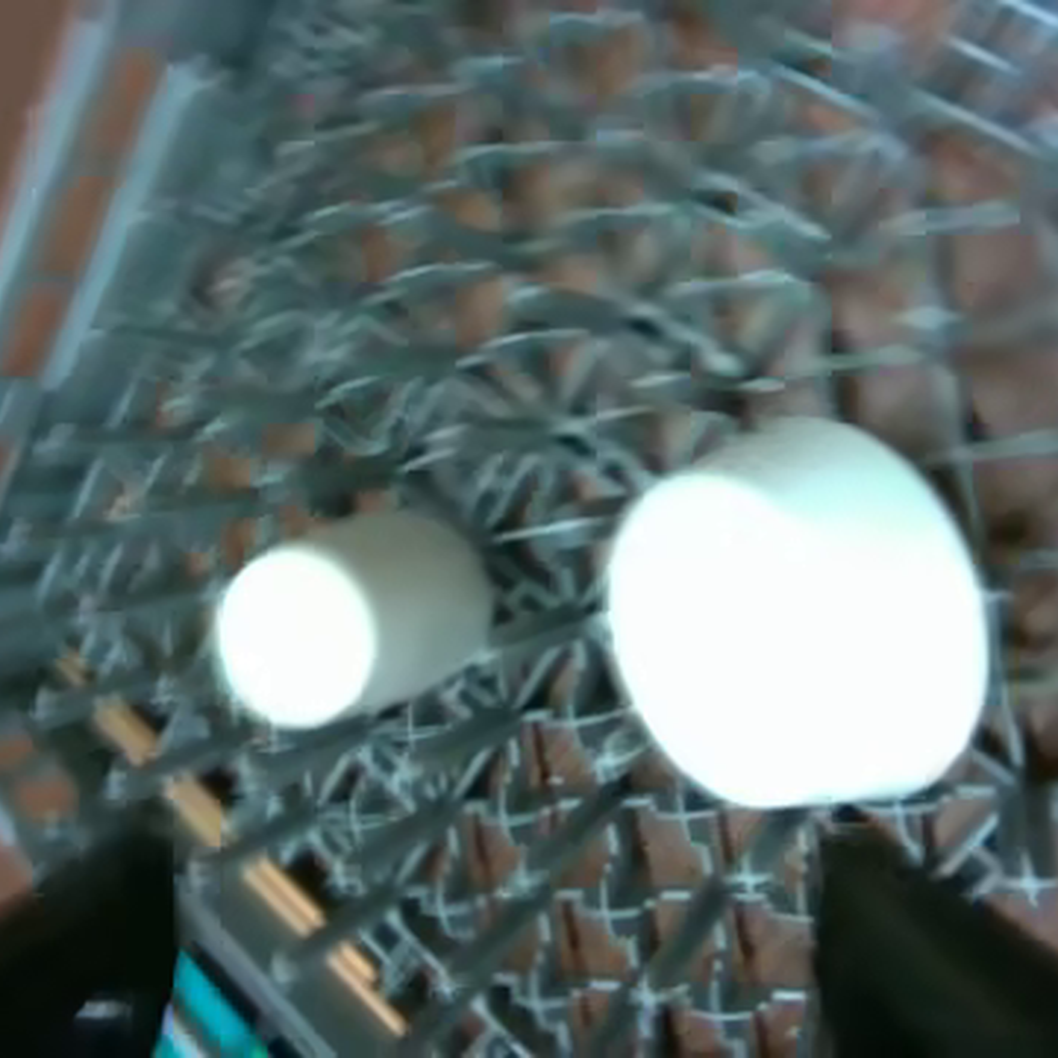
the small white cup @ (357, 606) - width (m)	0.062
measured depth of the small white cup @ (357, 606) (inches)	12.0
